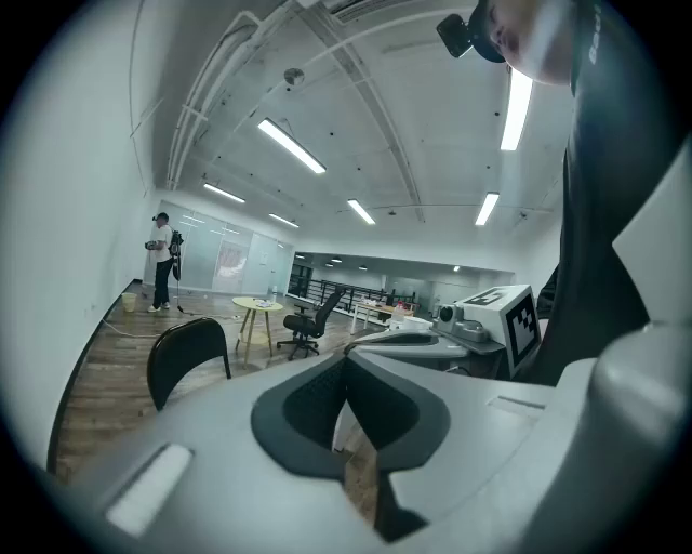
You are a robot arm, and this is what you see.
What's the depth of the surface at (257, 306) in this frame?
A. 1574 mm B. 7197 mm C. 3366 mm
A.
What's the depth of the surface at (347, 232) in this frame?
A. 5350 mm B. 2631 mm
A.
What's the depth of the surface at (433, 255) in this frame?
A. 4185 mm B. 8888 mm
A.
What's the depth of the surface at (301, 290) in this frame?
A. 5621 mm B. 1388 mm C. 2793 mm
A.
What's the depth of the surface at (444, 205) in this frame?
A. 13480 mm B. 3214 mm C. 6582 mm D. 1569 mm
B.
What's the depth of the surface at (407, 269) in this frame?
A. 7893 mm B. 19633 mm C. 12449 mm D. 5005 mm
D.
